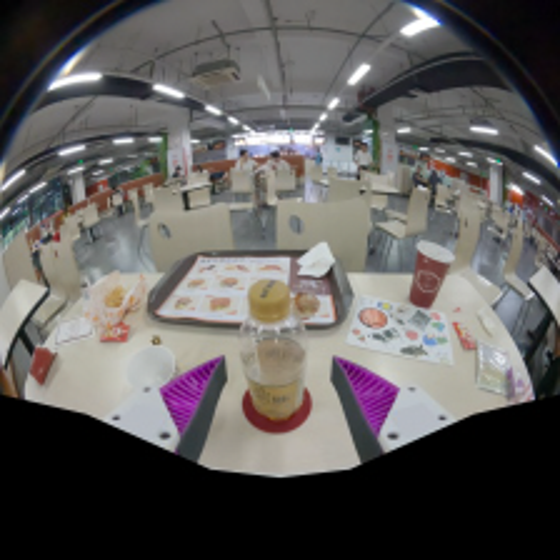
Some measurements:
Q: Point to a red paper cup, then give the depth in feet.
A: 428,271, 1.1 feet
Q: Do you have the orange-ish cap in sight? Reply YES or NO.
A: YES
Q: Give a pixel on any tabletop, and its distance along the optical axis in feet.
A: 376,356, 1.0 feet
Q: How far does the camera sit from pixel 226,191? Give it in feet.
A: 19.3 feet
